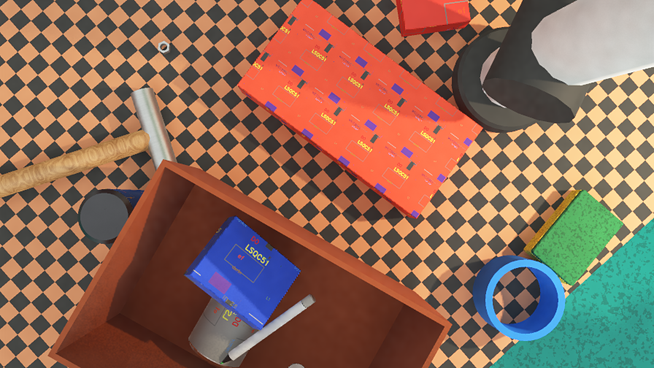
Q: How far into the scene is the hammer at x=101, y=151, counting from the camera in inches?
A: Approx. 24.8 inches
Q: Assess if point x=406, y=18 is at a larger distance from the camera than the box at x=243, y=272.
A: Yep
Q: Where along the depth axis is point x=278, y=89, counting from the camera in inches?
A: Approx. 24.4 inches
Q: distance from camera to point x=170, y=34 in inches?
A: Approx. 26.1 inches
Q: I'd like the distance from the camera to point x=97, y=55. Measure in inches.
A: Approx. 25.9 inches
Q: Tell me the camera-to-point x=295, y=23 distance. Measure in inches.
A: Approx. 24.5 inches
